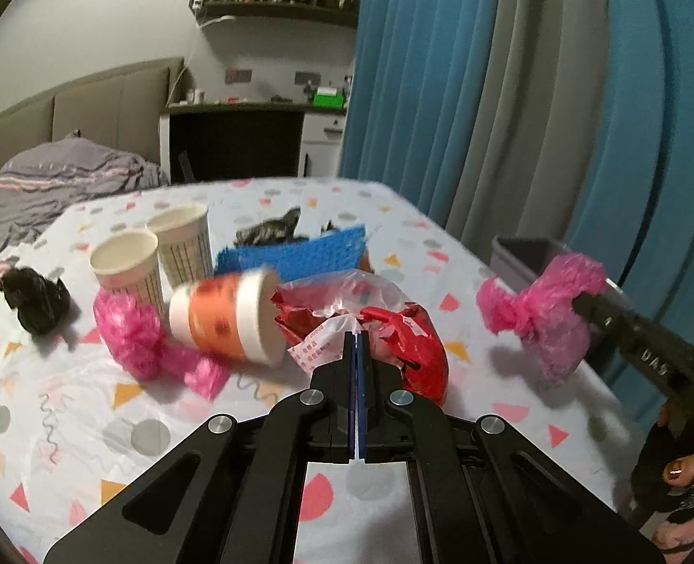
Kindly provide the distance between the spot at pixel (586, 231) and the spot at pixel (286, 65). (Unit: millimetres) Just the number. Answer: 1880
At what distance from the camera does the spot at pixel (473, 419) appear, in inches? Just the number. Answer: 7.8
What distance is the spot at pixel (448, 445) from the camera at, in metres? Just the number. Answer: 0.062
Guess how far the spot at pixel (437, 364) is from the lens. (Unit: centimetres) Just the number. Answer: 12.7
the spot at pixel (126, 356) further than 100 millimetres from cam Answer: yep
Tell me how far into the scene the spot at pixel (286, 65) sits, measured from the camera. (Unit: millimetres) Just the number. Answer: 1469
